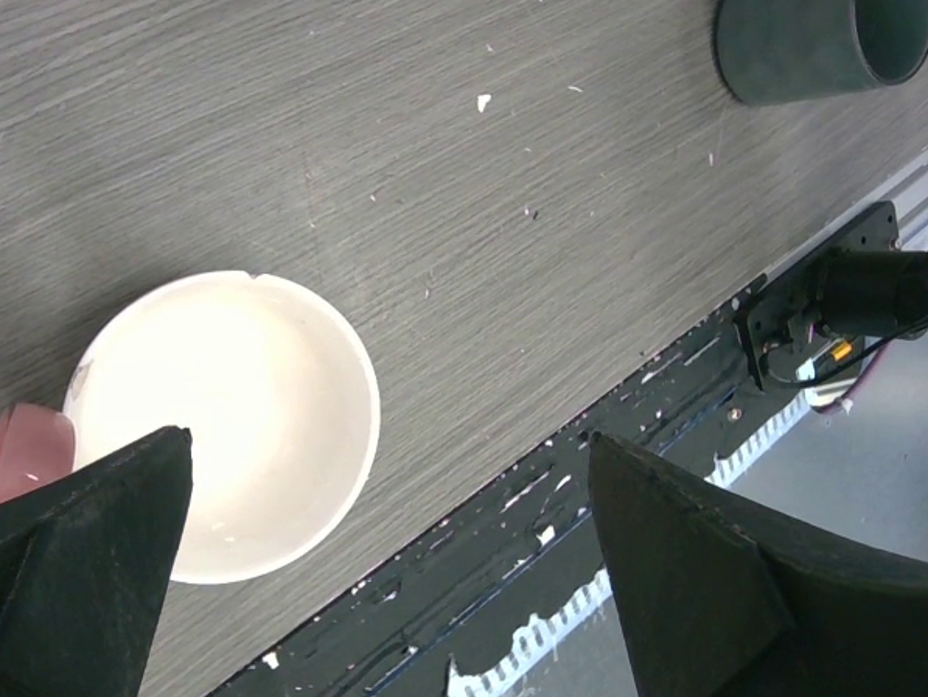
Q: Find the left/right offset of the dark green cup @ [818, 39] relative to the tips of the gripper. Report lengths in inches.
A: Right by 9.3 inches
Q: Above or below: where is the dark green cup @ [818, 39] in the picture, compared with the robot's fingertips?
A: Above
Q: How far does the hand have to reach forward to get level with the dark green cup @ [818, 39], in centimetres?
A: About 29.1 centimetres
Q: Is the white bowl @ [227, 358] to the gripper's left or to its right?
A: Left
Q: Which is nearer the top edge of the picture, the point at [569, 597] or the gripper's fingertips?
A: The gripper's fingertips
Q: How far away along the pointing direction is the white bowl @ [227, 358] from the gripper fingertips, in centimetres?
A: About 10.3 centimetres
